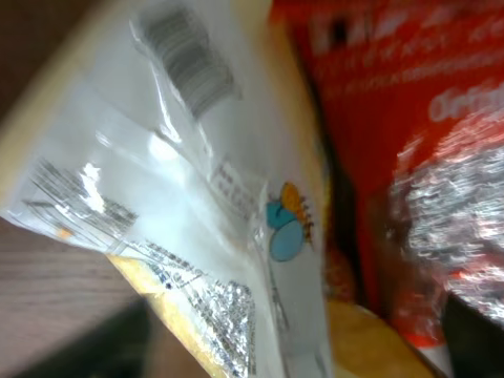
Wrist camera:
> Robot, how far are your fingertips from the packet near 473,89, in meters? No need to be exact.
0.08 m
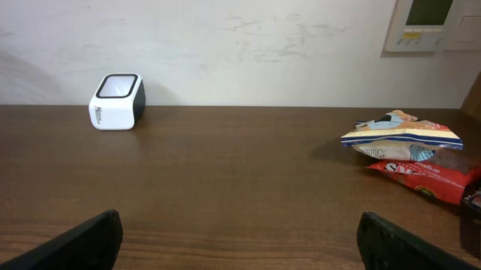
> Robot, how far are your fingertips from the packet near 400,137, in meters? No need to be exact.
0.29 m
